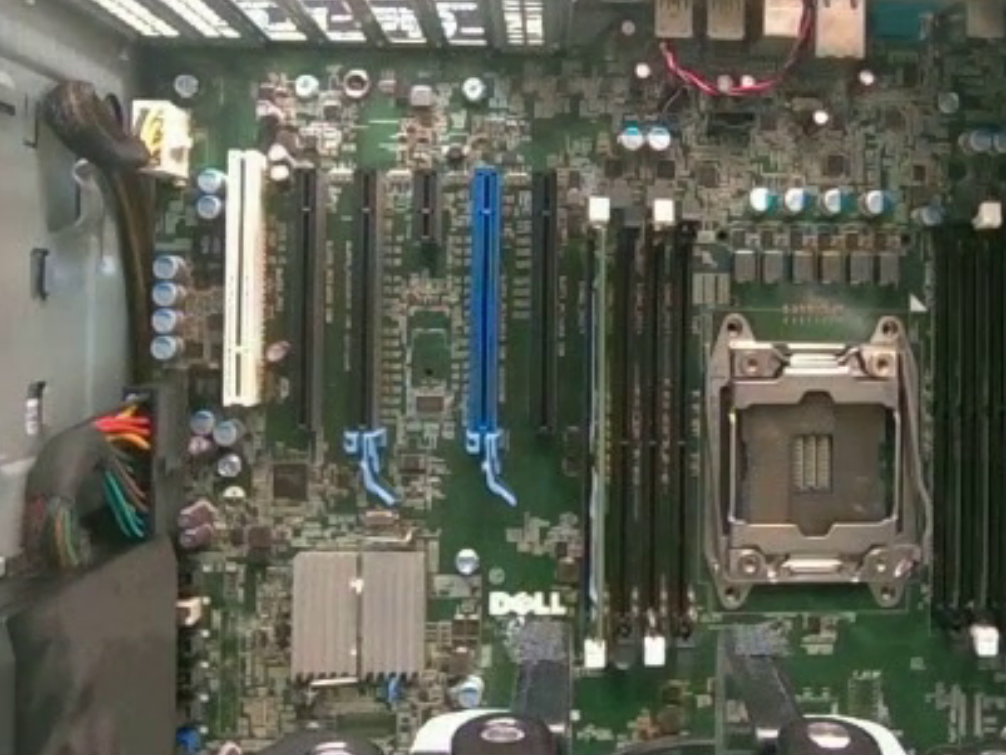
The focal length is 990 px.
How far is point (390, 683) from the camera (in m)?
0.343
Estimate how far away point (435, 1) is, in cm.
29.8
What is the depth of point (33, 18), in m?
0.281
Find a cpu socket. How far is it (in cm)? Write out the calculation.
Location: (811, 502)
Endpoints: (815, 344), (815, 583)
Span in the image = 583 - 344 = 239 px
Actual span ~ 8.5 cm
Distance from the camera = focal length * actual span / span in the image = 990 * 8.5 / 239 = 35.2 cm
